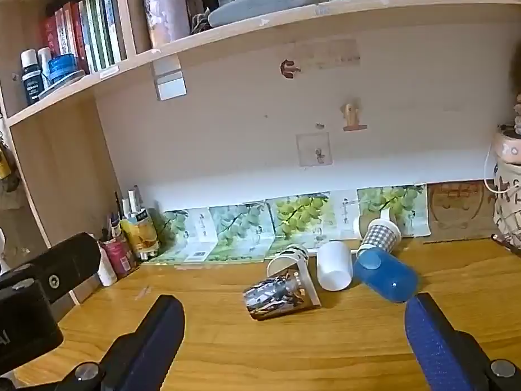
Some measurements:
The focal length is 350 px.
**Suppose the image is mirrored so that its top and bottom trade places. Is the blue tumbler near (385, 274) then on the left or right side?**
right

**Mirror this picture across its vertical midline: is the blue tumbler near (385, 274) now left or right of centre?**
left

